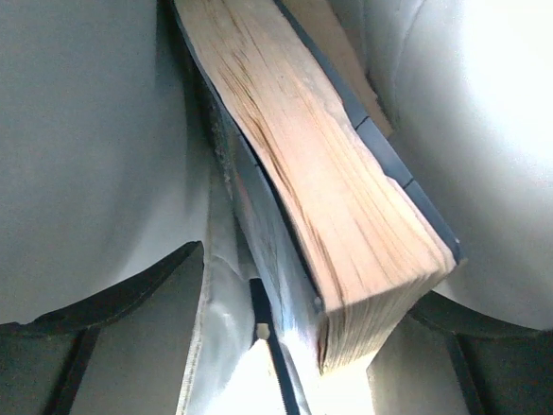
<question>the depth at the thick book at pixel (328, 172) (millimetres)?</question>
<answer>87 millimetres</answer>
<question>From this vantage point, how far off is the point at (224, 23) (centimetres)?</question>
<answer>11.2 centimetres</answer>
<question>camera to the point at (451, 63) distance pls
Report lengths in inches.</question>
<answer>3.8 inches</answer>
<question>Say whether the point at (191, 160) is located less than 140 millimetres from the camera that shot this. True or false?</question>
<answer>False</answer>
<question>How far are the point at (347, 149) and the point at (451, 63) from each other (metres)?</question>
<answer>0.038 metres</answer>
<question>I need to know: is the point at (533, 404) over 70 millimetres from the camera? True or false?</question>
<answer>False</answer>
